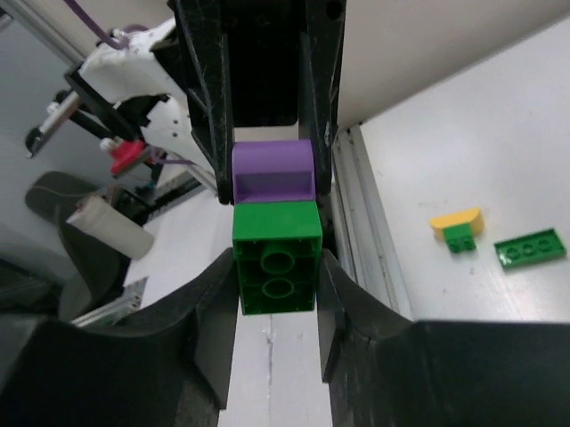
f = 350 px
Estimate the distance from the camera to the green lego seen at column 277, row 256. Measure in centimetres.
13.3
Is the purple lego seen at column 272, row 171 in front of the spot at pixel column 499, row 36, as seen from the camera? True or false?
true
Who's farther from the camera here, the spot at pixel column 215, row 43 or the spot at pixel column 537, row 55?
spot at pixel column 537, row 55
